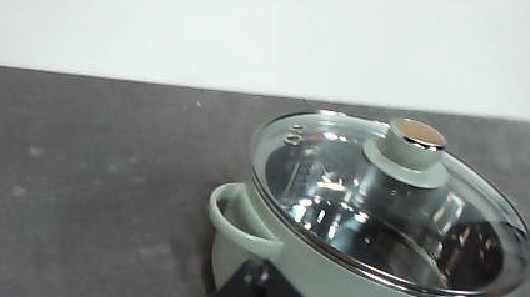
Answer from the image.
the pot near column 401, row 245 left-right relation to gripper = Right
fingertip approach distance the pot = 0.378 metres
